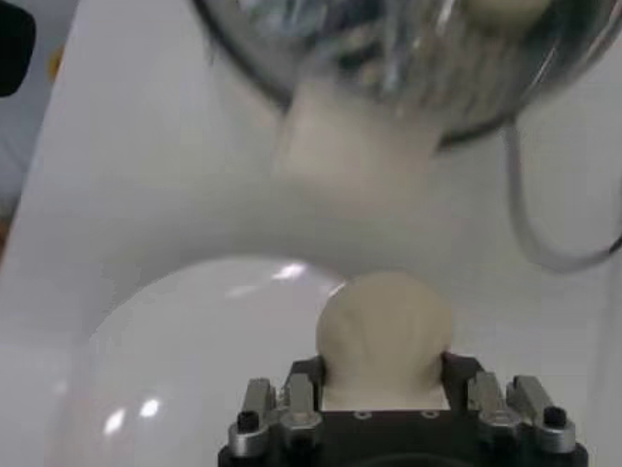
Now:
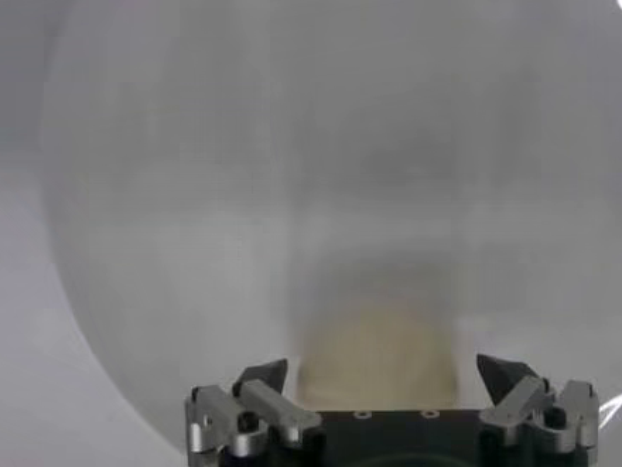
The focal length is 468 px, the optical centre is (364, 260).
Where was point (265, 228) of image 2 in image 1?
[173, 431]
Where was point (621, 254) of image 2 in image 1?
out of view
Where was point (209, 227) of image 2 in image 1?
[142, 426]
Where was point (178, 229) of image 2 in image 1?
[124, 425]
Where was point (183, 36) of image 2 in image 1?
[159, 330]
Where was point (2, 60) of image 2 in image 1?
[58, 315]
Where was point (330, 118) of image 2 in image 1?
[224, 379]
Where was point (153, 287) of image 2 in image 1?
[99, 455]
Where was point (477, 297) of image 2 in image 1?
out of view
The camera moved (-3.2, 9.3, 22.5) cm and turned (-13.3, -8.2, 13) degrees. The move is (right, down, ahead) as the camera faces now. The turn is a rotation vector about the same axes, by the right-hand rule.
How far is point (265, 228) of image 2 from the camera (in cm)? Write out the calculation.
In image 1: (173, 431)
Lens distortion: small
Corrected for the turn = (173, 431) rotated by (13.3, 8.2, -13) degrees = (283, 339)
Disparity in y = 339 - 228 = 111 px
Pixels from centre = 339 - 260 = 79 px
Depth = (focal length * move down - pixels from centre * move ahead) / disparity = (468 * 9.3 - 79 * 22.5) / 111 = (4352.4 - 1777.5) / 111 = 2574.9 / 111 = 23.2 cm
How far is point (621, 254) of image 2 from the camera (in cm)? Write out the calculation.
In image 1: out of view, so can't triangulate
Depth: about 24.2 cm
